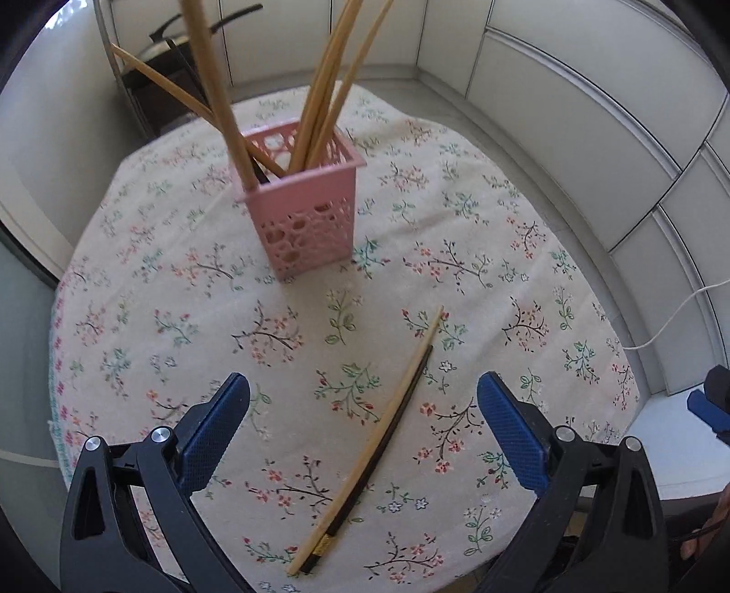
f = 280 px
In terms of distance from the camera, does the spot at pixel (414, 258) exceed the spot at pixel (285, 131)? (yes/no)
Yes.
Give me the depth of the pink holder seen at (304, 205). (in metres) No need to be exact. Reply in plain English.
0.16 meters or so.
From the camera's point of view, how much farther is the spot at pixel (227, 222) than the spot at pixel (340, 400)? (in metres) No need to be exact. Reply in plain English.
The spot at pixel (227, 222) sits 0.06 meters further back.
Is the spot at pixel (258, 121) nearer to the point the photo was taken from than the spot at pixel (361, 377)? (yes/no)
No.
